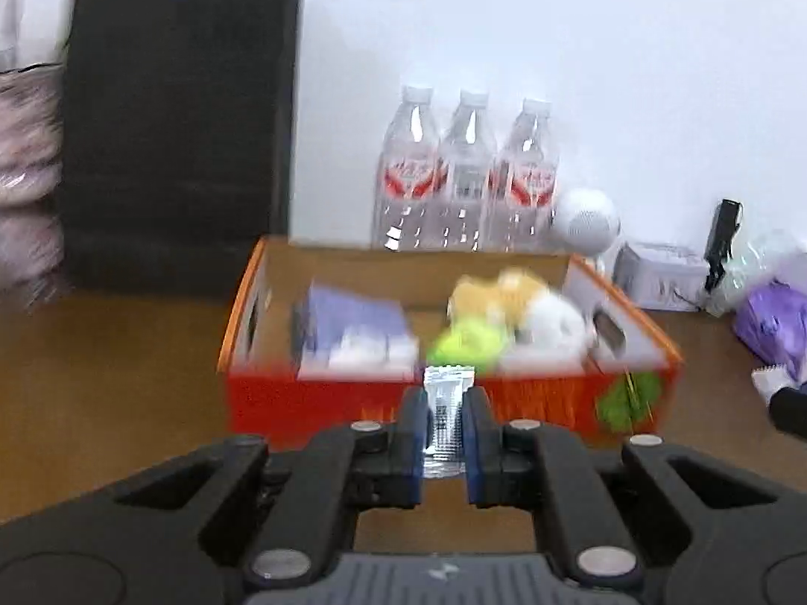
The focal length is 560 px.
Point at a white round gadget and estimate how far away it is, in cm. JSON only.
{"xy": [587, 219], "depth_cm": 62.6}
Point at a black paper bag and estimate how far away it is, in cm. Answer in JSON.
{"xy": [178, 137], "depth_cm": 49.3}
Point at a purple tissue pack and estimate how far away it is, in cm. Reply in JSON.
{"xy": [793, 325], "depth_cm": 52.0}
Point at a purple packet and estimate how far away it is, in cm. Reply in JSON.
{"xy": [349, 322], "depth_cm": 50.4}
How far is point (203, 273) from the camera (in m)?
0.539
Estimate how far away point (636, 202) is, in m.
0.704
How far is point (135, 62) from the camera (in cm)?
46.6
